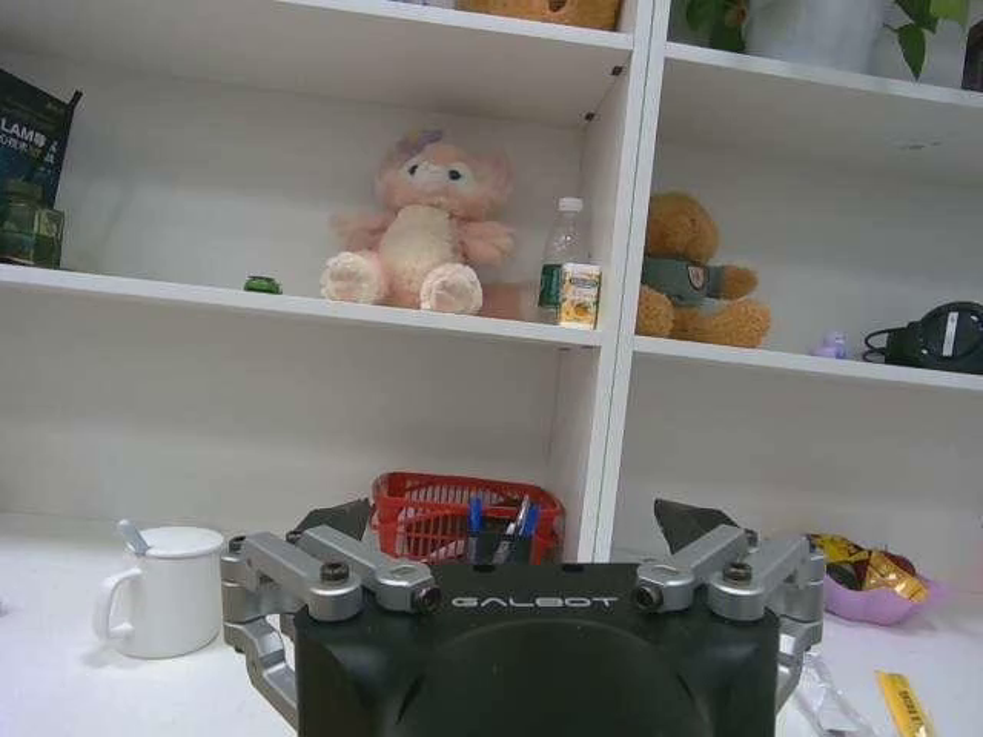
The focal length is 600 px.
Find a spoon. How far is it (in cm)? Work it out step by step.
Location: (134, 538)
Opposite edges: (121, 520), (145, 554)
Size in pixels = sqrt((145 - 121)**2 + (554 - 520)**2) = 42 px
Physical size ~ 3.8 cm
Distance from the camera = focal length * physical size / size in pixels = 600 * 3.8 / 42 = 54.3 cm
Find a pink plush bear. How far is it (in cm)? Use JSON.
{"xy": [418, 226], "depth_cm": 79.2}
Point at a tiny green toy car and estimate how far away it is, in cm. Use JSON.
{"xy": [263, 284], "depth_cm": 71.0}
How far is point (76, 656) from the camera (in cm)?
52.4
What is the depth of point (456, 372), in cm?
92.7
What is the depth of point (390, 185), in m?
0.828
